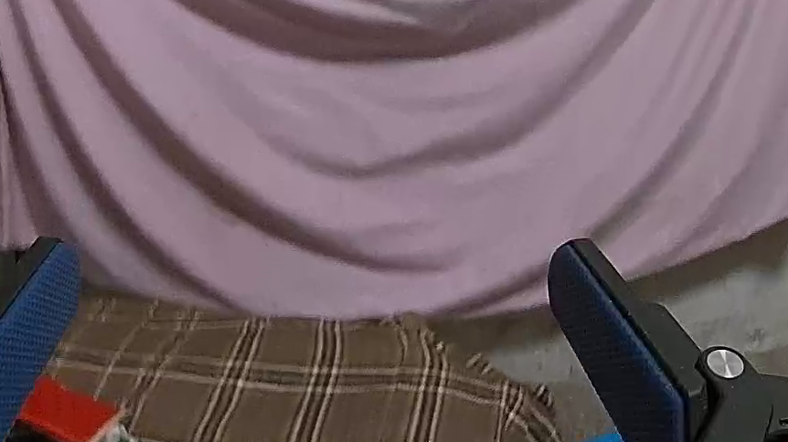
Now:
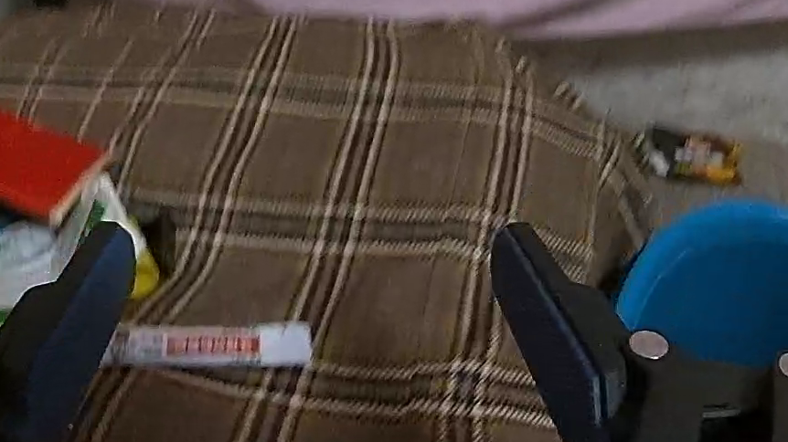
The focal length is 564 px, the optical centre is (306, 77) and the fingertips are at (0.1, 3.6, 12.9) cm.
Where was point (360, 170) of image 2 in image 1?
[312, 426]
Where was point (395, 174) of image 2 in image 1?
[338, 429]
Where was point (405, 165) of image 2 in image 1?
[345, 422]
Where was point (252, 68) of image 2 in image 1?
[231, 357]
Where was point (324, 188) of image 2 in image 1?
[285, 440]
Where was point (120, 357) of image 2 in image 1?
out of view
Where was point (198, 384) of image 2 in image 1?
out of view
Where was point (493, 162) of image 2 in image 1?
[412, 416]
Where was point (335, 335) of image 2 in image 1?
out of view
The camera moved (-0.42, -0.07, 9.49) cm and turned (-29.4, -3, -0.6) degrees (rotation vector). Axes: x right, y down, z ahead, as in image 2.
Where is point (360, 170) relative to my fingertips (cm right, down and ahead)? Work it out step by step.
In image 1: (312, 426)
Lens distortion: too large to triangulate
Depth ≈ 22.2 cm
Right of the camera = (x - centre x) · depth / focal length = (360 - 306) · 22.2 / 564 = 2.1 cm
Down from the camera = (y - centre y) · depth / focal length = (170 - 77) · 22.2 / 564 = 3.7 cm
From the fingertips = (right, down, depth) - fingertips = (2.1, 3.7, 22.2) - (0.1, 3.6, 12.9) = (2.0, 0.1, 9.3) cm
Would the fingertips close on that exact spot? no
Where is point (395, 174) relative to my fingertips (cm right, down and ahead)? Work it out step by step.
In image 1: (338, 429)
Lens distortion: too large to triangulate
Depth ≈ 21.9 cm
Right of the camera = (x - centre x) · depth / focal length = (395 - 306) · 21.9 / 564 = 3.5 cm
Down from the camera = (y - centre y) · depth / focal length = (174 - 77) · 21.9 / 564 = 3.8 cm
From the fingertips = (right, down, depth) - fingertips = (3.5, 3.8, 21.9) - (0.1, 3.6, 12.9) = (3.4, 0.2, 9.0) cm
Would the fingertips close on that exact spot? no
